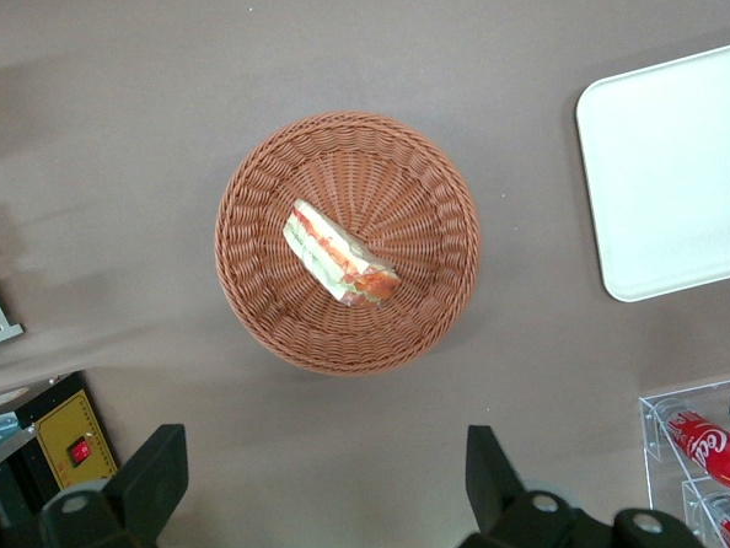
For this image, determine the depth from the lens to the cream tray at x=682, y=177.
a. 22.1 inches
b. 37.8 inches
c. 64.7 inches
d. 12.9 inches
a.
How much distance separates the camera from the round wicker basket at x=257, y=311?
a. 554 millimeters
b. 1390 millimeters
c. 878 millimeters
a.
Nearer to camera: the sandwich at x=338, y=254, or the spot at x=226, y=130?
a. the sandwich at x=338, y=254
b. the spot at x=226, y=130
a.
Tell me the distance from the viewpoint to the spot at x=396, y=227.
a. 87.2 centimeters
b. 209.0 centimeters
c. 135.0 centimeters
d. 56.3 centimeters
d.
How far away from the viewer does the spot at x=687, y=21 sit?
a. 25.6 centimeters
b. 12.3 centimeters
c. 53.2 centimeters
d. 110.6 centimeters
c.
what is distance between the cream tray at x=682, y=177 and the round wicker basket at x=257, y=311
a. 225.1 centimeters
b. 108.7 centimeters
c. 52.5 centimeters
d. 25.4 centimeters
c.
